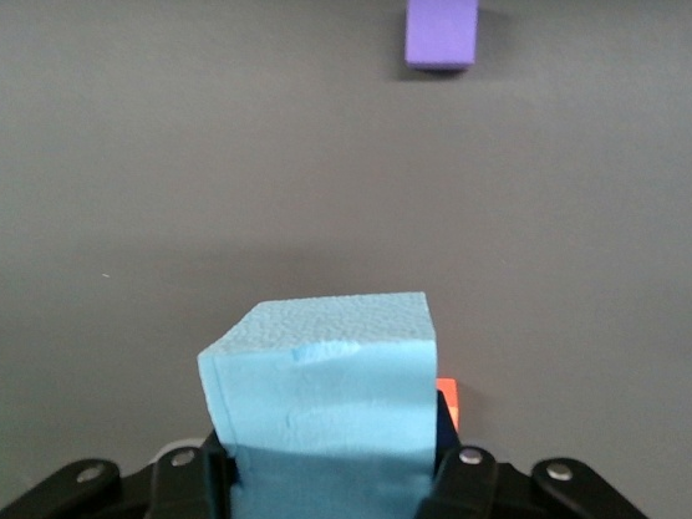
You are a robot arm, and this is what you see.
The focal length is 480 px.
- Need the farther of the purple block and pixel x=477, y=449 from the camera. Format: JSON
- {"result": "purple block"}
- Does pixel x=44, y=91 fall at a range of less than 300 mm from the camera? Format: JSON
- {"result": false}
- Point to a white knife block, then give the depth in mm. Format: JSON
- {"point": null, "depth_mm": null}
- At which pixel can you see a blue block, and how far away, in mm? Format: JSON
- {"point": [322, 417], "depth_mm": 125}
